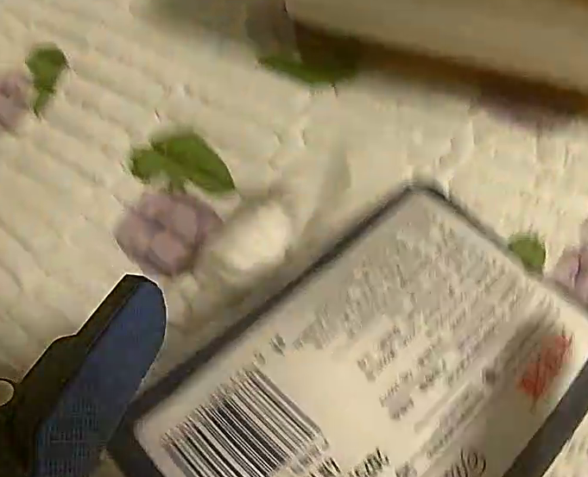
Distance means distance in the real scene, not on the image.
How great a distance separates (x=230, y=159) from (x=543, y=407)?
0.155m

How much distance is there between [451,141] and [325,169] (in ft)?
0.174

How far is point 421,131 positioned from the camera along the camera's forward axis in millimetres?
213

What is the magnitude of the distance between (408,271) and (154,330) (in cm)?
6.4

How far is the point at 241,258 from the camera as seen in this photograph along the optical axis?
6.80 inches

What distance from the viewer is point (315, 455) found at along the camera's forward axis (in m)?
0.110

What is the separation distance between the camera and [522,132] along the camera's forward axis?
208 millimetres

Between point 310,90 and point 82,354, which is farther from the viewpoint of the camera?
point 310,90

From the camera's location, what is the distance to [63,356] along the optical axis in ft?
0.279

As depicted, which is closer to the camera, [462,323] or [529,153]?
[462,323]

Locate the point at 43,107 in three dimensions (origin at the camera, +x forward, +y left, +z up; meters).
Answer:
(0.249, 0.132, 0.060)

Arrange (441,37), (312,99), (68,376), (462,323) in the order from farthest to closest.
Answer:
(312,99)
(441,37)
(462,323)
(68,376)

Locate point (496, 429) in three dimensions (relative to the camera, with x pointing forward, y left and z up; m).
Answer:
(0.110, -0.044, -0.046)

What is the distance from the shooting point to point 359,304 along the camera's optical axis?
0.424 feet

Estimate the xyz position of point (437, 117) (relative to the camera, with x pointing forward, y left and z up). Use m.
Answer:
(0.216, -0.060, 0.051)

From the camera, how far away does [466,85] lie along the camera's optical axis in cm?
22.1

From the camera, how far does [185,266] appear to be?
8.13 inches

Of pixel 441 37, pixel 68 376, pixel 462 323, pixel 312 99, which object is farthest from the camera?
pixel 312 99

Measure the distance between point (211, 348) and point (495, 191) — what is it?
128mm

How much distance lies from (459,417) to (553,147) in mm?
141

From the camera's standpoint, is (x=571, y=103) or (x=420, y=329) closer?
(x=420, y=329)

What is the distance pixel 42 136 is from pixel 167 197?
3.25 inches

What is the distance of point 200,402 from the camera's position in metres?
0.120
